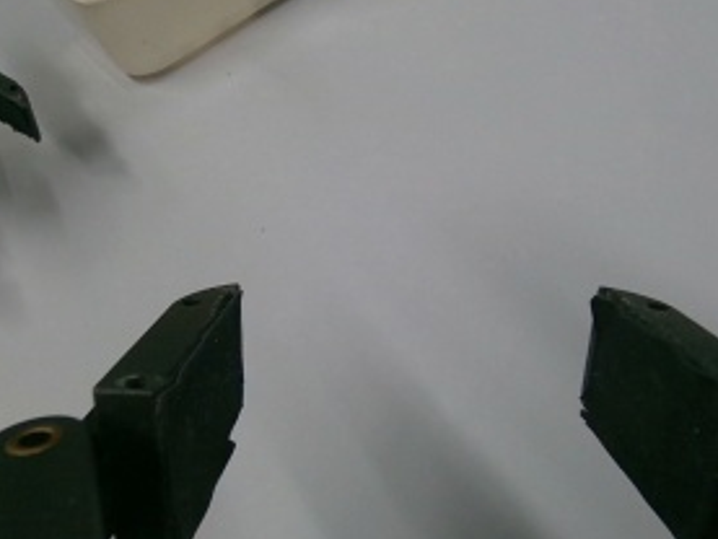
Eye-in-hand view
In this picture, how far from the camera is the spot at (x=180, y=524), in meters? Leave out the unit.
0.071
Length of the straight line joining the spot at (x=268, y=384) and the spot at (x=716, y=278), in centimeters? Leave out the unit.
13.7
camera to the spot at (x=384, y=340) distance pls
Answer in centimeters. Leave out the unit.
17.7
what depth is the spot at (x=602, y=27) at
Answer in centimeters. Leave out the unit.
24.7
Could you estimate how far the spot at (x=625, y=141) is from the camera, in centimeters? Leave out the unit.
20.3
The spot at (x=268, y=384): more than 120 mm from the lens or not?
Yes.
